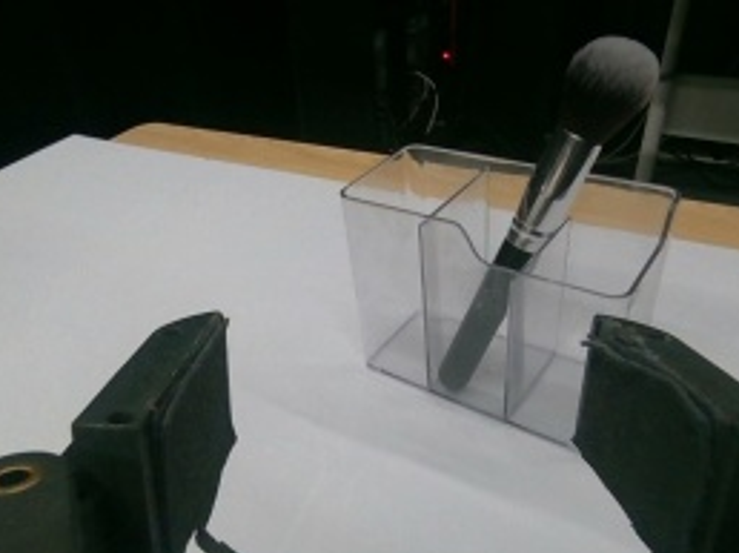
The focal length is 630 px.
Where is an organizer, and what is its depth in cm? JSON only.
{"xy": [396, 222], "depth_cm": 26.0}
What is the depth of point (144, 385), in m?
0.078
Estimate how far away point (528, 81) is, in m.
1.738
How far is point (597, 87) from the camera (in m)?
0.228
